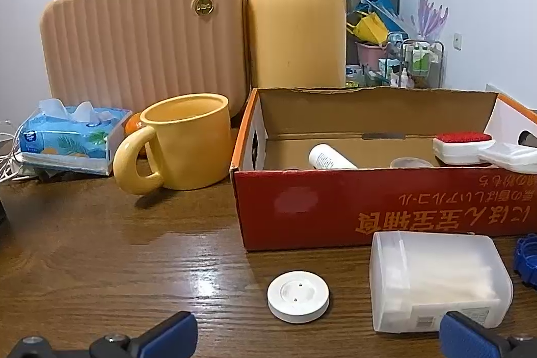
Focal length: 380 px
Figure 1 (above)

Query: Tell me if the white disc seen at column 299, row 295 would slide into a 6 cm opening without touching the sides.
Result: Yep.
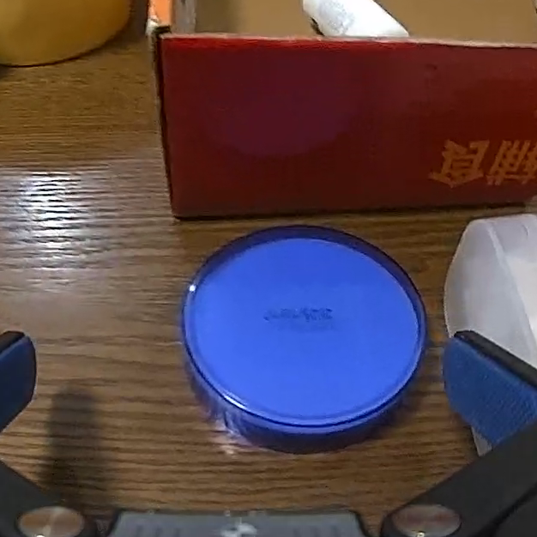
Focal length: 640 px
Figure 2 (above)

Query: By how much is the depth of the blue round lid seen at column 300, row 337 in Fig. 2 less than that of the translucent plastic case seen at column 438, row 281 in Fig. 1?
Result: 4.7 cm.
